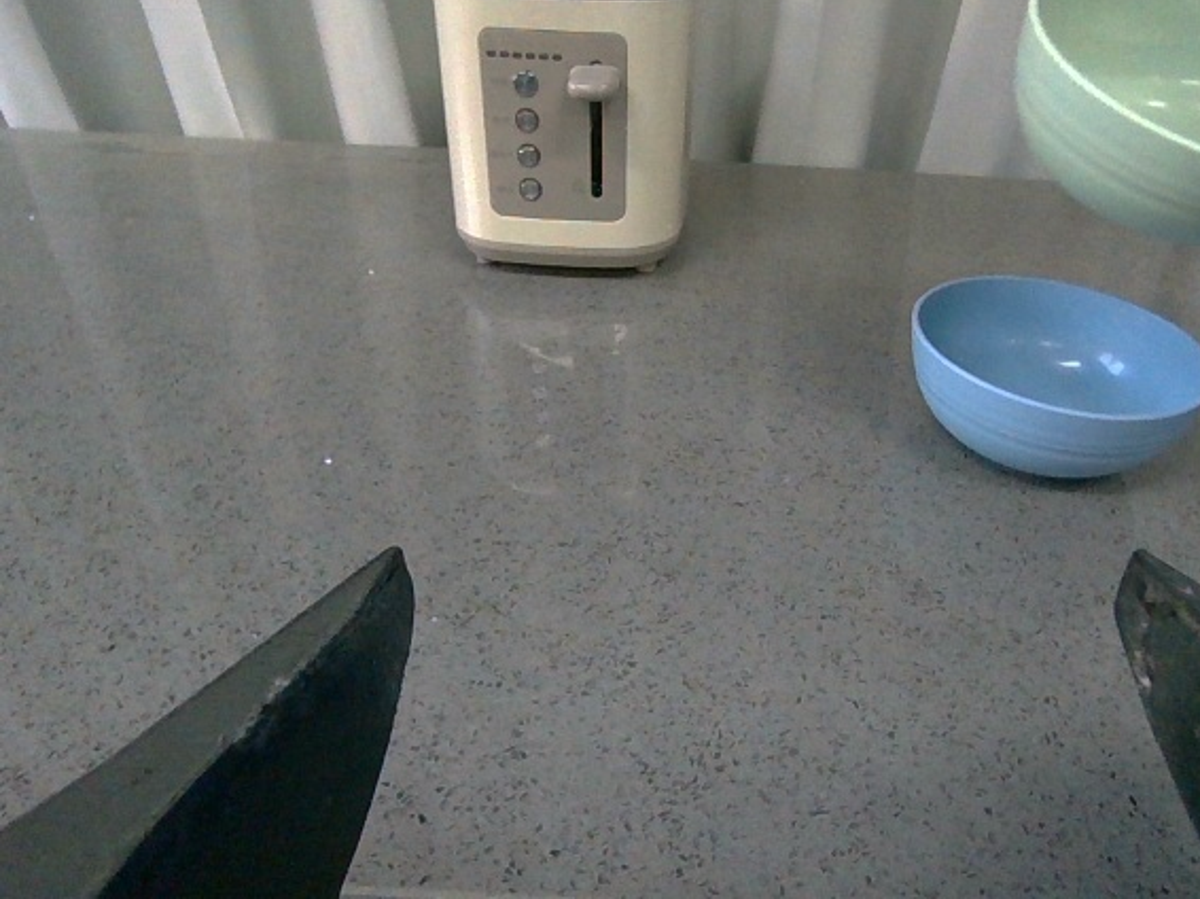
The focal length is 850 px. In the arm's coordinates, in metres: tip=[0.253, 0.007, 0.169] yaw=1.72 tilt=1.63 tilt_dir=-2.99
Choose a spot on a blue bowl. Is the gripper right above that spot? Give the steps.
Blue bowl: pixel (1061, 374)
Spot straight below the gripper: below the picture
Gap right in the picture ≈ 0.195 m
Gap up in the picture ≈ 0.319 m
Picture right, in the arm's axes = (cos(yaw), sin(yaw)) = (cos(1.72), sin(1.72)) = (-0.149, 0.989)
Picture up, in the arm's axes = (-sin(yaw), cos(yaw)) = (-0.989, -0.149)
Move = gap right × picture right + gap up × picture up = 0.195 × (-0.149, 0.989) + 0.319 × (-0.989, -0.149) = (-0.345, 0.145) m
New position = tip + move = (0.253, 0.007) + (-0.345, 0.145) = (-0.092, 0.152) m
Distance to move = √((-0.345)² + 0.145²) = 0.374 m
Lined up (within 0.02 m)? 0.374 ≥ 0.02, so no
